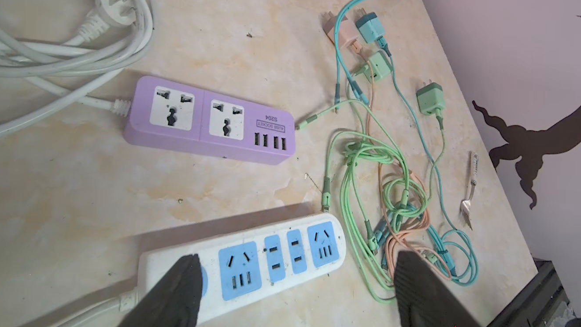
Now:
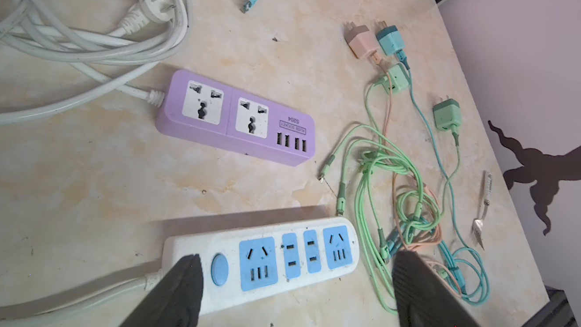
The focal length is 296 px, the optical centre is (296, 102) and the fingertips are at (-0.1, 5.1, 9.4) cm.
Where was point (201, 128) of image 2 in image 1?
[171, 135]
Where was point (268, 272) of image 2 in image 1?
[250, 277]
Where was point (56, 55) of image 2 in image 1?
[3, 70]
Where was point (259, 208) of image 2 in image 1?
[240, 211]
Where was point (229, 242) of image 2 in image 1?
[208, 251]
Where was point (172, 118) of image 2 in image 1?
[138, 128]
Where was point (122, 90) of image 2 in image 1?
[83, 102]
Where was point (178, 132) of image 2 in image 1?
[147, 141]
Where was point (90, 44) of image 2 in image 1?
[43, 56]
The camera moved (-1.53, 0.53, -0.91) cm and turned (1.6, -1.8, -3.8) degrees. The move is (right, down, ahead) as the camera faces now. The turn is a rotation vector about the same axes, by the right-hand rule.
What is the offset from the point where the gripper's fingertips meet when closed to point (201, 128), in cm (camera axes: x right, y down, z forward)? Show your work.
Same point in image 1: (171, 135)
Lens distortion: small
Without the rotation = (171, 135) rotated by (-1.6, 1.8, 3.8) degrees = (179, 135)
Parallax in x = 179 - 201 = -22 px
Pixels from centre = 179 - 296 = -117 px
Depth = (focal length * move right - pixels from centre * move ahead) / parallax = (296 * (-1.53) - (-117) * (-0.91)) / (-22) = (-452.88 - 106.47) / (-22) = -559.35 / (-22) = 25.4 cm
Right of the camera = (x - centre x) * depth / focal length = (201 - 296) * 25.4 / 296 = -8.2 cm
Down from the camera = (y - centre y) * depth / focal length = (128 - 102) * 25.4 / 296 = 2.2 cm
Offset = (right, down, depth) - fingertips = (-8.2, 2.2, 25.4) - (-0.1, 5.1, 9.4) = (-8.1, -2.9, 16.0) cm
Between the fingers? no
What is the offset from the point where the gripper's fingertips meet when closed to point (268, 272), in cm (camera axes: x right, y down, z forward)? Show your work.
Same point in image 1: (250, 277)
Lens distortion: small
Without the rotation = (250, 277) rotated by (-1.6, 1.8, 3.8) degrees = (247, 284)
Parallax in x = 247 - 268 = -21 px
Pixels from centre = 247 - 296 = -49 px
Depth = (focal length * move right - pixels from centre * move ahead) / parallax = (296 * (-1.53) - (-49) * (-0.91)) / (-21) = (-452.88 - 44.59) / (-21) = -497.47 / (-21) = 23.7 cm
Right of the camera: about -2.3 cm
Down from the camera: about 12.7 cm
Offset = (right, down, depth) - fingertips = (-2.3, 12.7, 23.7) - (-0.1, 5.1, 9.4) = (-2.2, 7.6, 14.3) cm
Between the fingers? no
